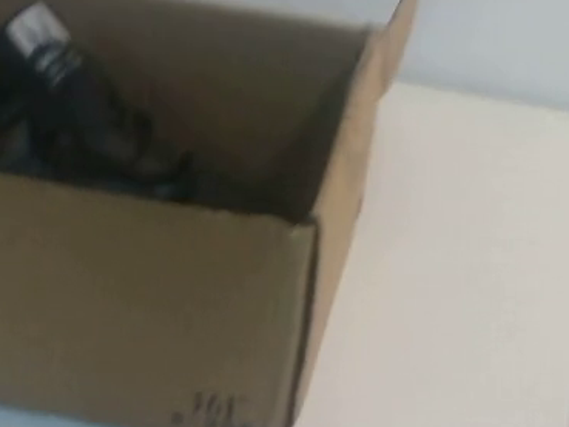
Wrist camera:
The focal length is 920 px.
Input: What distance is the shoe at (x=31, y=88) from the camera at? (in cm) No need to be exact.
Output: Around 51cm.
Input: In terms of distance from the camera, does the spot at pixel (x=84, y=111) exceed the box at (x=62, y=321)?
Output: Yes.
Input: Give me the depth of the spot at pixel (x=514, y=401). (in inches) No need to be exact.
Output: Depth: 18in.
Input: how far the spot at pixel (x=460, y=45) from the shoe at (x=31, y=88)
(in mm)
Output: approx 384mm
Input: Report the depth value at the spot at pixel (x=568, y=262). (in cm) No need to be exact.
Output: Roughly 59cm.
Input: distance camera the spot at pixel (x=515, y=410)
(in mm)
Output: About 462mm.
